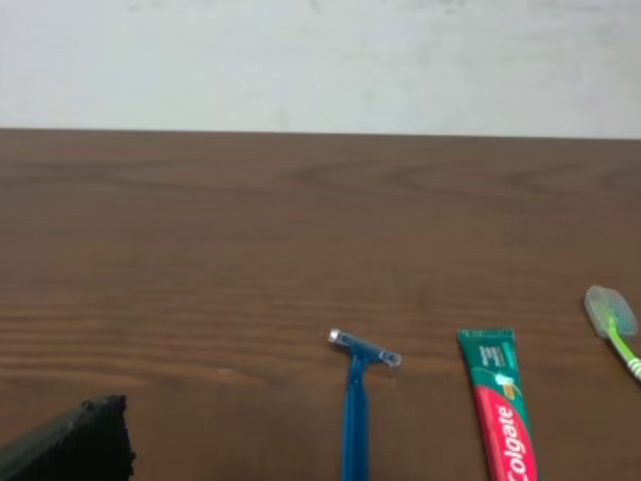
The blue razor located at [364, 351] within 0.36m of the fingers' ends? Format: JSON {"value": true}
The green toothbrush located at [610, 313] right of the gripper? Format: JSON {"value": true}
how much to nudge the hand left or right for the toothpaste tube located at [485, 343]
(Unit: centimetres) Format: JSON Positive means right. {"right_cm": 6}
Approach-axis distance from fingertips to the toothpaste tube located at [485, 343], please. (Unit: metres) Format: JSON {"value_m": 0.20}
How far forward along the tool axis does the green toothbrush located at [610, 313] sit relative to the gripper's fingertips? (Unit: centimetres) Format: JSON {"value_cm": 23}
